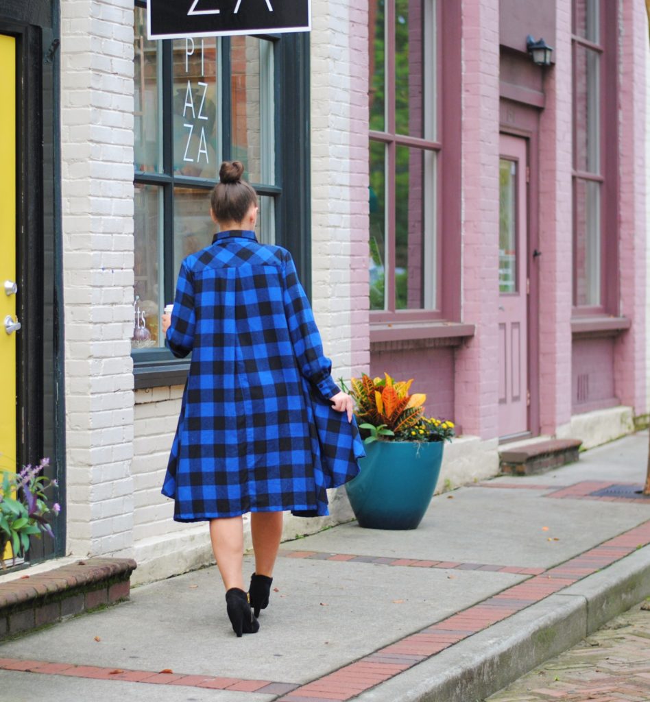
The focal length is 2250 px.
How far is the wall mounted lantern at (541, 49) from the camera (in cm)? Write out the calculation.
Opposite edges: (541, 38), (542, 66)
Actual size ≈ 22.4 cm
Size in the image = √((542 - 541)² + (66 - 38)²) = 28 px
Distance = focal length × actual size / size in the image = 2250 × 22.4 / 28 = 1800.0 cm
